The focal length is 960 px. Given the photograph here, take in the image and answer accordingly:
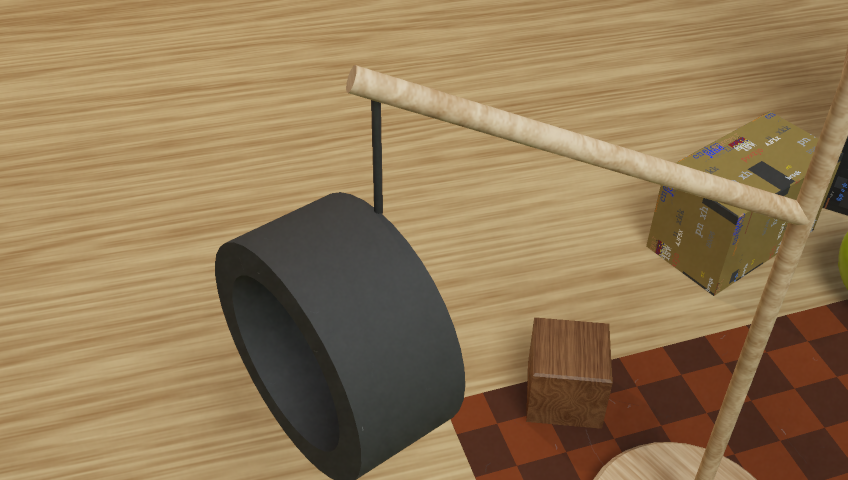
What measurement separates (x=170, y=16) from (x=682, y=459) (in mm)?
688

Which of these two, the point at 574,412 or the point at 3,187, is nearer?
the point at 574,412

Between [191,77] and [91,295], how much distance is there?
0.287 meters

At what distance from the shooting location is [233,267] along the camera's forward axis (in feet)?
1.205

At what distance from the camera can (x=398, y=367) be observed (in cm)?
33.5

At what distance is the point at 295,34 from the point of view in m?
0.964

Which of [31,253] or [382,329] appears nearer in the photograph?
[382,329]

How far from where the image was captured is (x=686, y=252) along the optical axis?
705 millimetres

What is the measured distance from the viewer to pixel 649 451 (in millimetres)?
584

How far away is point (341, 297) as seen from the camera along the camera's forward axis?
0.330 m

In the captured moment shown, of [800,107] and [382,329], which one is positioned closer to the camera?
[382,329]

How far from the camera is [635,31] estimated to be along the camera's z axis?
3.210 feet

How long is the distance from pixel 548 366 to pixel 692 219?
0.178 meters

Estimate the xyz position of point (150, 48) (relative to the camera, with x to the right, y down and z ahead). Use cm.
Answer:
(-26.9, -18.8, 94.1)

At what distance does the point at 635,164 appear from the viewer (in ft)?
1.156

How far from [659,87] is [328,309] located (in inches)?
25.68

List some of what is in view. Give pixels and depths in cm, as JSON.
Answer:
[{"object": "block", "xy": [569, 373], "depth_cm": 58.3}]

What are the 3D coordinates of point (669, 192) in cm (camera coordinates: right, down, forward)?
(17.8, -3.4, 69.3)
